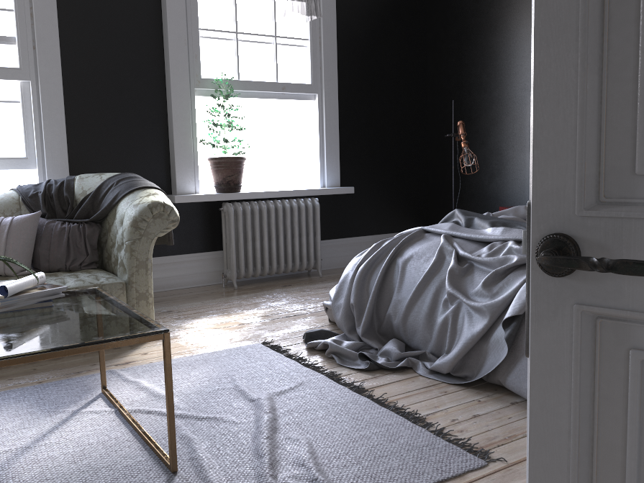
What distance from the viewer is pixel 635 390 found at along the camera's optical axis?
1075 millimetres

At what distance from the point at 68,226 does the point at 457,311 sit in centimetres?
287

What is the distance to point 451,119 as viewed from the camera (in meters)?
7.38

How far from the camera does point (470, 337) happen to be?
10.8 ft

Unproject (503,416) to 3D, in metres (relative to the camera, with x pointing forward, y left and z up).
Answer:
(2.89, -0.83, -0.80)

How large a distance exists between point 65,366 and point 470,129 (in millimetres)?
5016

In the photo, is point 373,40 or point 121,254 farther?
point 373,40

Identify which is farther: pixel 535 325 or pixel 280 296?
pixel 280 296

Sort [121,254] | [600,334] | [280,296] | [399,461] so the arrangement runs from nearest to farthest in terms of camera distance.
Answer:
[600,334], [399,461], [121,254], [280,296]

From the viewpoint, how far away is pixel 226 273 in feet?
20.3

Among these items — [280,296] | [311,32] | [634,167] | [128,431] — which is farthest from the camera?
[311,32]

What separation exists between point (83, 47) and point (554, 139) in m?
5.32

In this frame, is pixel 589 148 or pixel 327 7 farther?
pixel 327 7

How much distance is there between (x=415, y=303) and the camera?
3.77 metres

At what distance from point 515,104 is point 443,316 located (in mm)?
3808

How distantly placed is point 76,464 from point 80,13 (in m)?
4.28

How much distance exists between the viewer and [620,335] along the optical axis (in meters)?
1.09

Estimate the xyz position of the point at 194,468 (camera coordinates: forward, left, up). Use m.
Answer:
(2.47, 0.49, -0.88)

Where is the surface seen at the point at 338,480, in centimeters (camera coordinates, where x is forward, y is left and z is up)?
(234, -6, -88)

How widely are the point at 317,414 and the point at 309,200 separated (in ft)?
12.3

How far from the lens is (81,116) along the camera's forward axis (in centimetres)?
562

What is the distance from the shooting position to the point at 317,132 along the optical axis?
22.3 ft

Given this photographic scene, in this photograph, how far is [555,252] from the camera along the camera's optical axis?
3.60 feet
